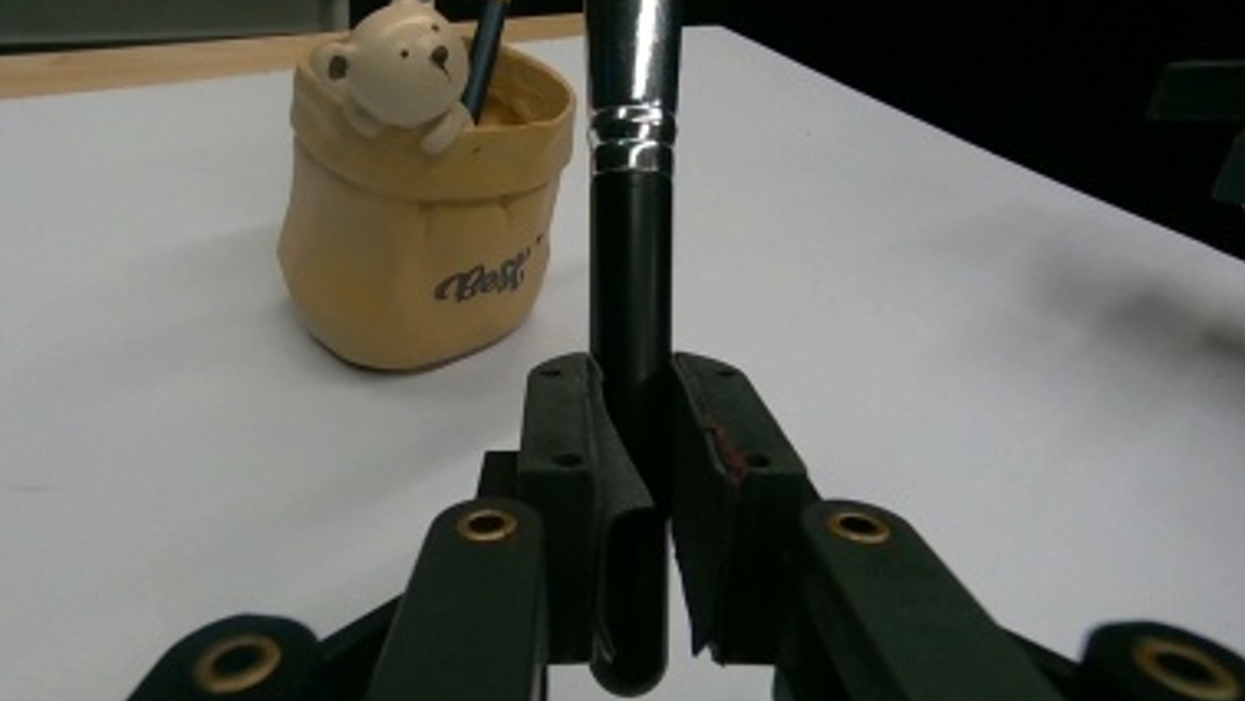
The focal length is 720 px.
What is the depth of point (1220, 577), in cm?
22.3
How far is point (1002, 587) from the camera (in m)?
0.202
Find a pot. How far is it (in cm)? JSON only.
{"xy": [413, 235], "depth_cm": 18.6}
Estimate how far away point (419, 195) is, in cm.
17.9
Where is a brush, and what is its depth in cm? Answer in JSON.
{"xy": [627, 199], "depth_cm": 8.8}
